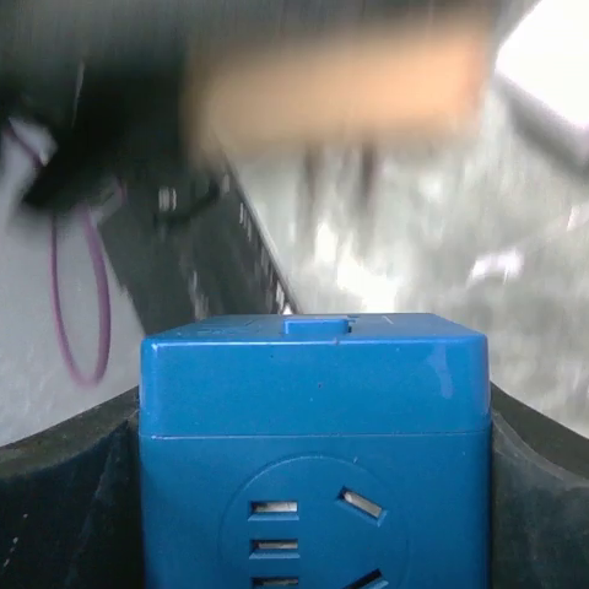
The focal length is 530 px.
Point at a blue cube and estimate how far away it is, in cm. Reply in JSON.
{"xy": [313, 416], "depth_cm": 8.4}
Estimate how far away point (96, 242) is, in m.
0.433
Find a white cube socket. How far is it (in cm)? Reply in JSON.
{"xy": [581, 58], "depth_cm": 24.0}
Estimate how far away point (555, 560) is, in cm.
6.2
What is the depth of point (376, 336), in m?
0.087
